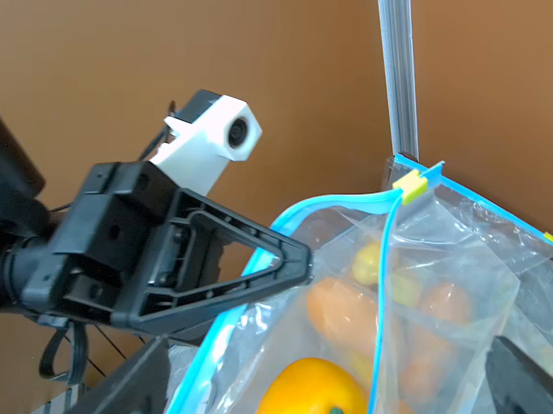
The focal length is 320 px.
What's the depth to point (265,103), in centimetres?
It's about 54.1 cm away.
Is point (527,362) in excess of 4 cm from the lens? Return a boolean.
True
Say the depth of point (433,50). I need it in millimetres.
Around 529 mm.
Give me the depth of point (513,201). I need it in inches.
Around 20.6 in.
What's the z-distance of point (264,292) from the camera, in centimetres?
16.6 cm, roughly.
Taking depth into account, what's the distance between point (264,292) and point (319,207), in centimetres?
They're about 4.8 cm apart.
